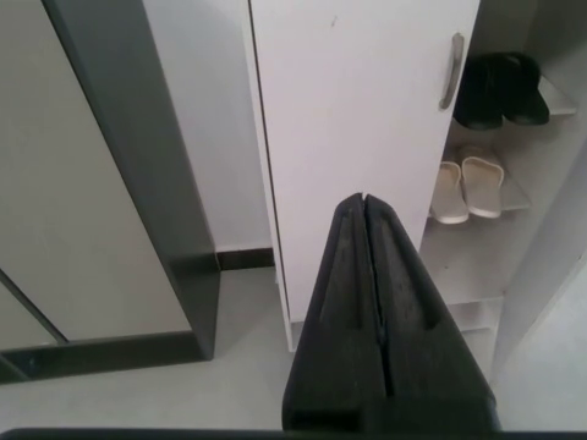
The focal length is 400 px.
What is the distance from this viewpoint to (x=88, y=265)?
665 millimetres

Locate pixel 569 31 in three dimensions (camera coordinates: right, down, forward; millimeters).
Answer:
(435, -299, 605)

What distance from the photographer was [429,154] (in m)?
0.55

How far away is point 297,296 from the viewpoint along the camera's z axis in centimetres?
76.5

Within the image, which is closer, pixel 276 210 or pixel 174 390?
pixel 276 210

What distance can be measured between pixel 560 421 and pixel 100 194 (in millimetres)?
951

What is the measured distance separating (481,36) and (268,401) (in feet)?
2.76

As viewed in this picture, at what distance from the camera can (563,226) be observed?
650 millimetres

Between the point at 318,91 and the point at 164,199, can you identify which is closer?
the point at 318,91

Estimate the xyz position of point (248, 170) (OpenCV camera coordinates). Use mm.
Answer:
(-95, -107, 899)

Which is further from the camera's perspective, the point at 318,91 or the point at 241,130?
the point at 241,130

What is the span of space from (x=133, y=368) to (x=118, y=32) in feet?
2.32

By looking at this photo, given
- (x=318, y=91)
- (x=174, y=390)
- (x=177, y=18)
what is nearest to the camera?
(x=318, y=91)

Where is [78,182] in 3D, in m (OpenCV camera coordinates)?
(-0.271, -0.047, 0.544)

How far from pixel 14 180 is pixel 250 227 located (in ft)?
1.79

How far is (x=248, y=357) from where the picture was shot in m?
0.94

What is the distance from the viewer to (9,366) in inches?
35.70

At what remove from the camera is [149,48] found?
66.1 cm

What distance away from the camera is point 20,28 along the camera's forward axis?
16.20 inches

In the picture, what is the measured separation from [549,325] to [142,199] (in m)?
0.94

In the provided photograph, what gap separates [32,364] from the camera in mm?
924

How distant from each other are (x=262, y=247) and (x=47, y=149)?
626 millimetres

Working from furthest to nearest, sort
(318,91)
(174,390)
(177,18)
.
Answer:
(174,390) > (177,18) > (318,91)
